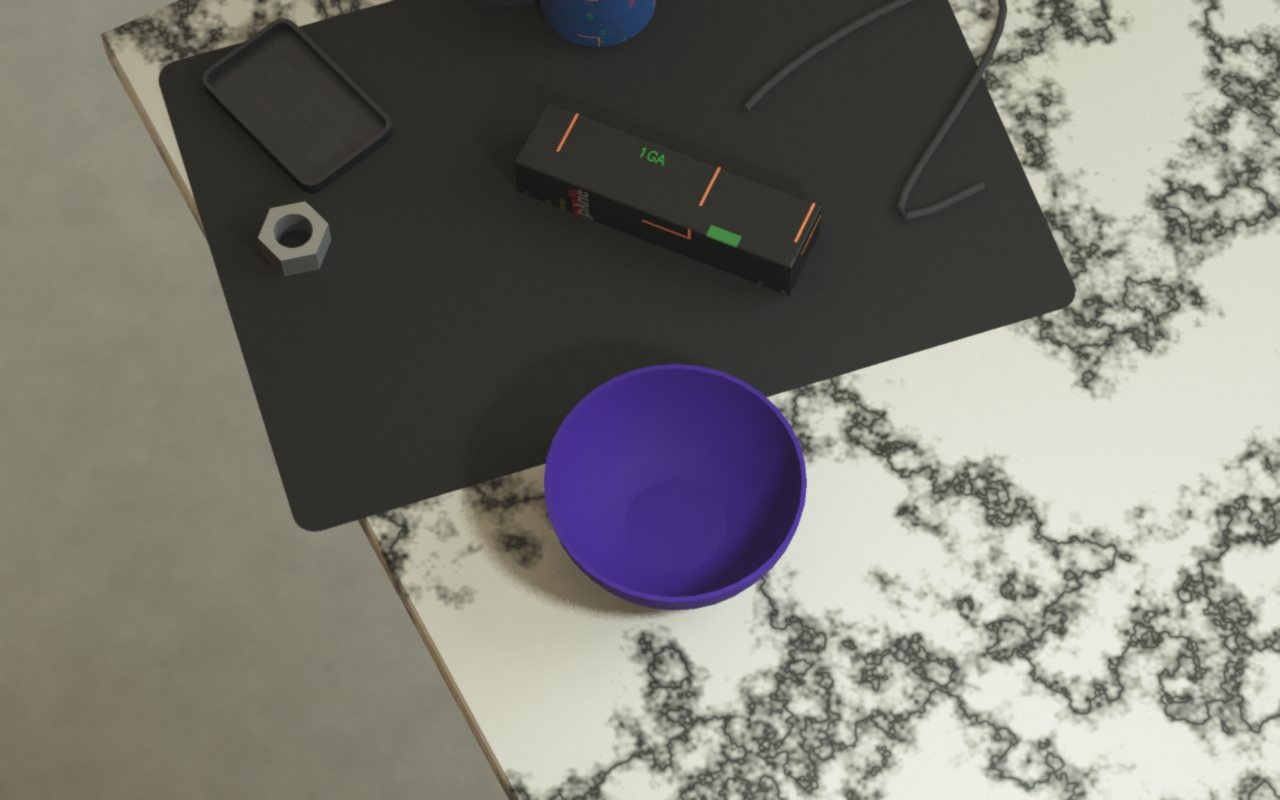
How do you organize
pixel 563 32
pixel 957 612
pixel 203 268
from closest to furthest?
pixel 957 612 → pixel 563 32 → pixel 203 268

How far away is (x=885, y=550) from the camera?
1959mm

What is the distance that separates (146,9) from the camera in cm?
318.3

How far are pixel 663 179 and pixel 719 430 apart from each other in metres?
0.171

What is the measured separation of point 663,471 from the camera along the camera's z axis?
1.978 meters

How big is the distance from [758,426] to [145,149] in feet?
4.279

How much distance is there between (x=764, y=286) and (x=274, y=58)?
1.169 ft

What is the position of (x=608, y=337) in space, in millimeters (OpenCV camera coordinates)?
(-19, -39, 2026)

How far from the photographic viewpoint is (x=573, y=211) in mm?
2063

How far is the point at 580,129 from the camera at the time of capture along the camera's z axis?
205.1 cm

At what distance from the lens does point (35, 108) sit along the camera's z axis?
10.277 ft

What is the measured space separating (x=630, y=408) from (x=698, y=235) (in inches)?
5.05

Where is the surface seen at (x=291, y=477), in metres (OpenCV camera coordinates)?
(-0.211, 0.047, 1.984)

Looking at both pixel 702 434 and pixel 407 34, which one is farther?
pixel 407 34

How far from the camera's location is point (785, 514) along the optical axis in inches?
76.06

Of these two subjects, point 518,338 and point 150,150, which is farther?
point 150,150

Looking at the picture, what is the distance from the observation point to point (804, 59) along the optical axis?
2.111 meters
